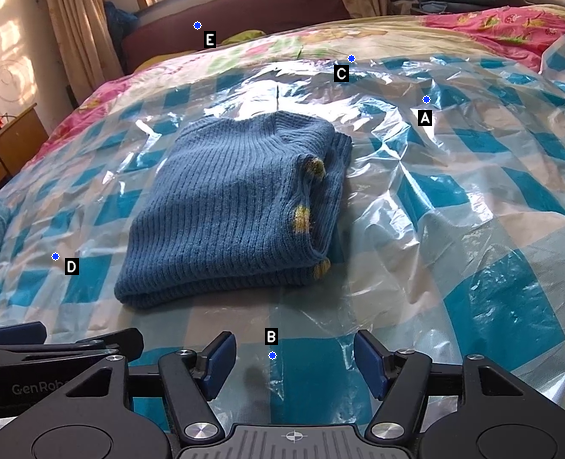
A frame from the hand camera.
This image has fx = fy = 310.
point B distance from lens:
17.4 centimetres.
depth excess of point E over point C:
123.8 centimetres.
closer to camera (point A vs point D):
Point D.
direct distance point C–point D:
62.9 centimetres.
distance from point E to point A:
207.0 centimetres.
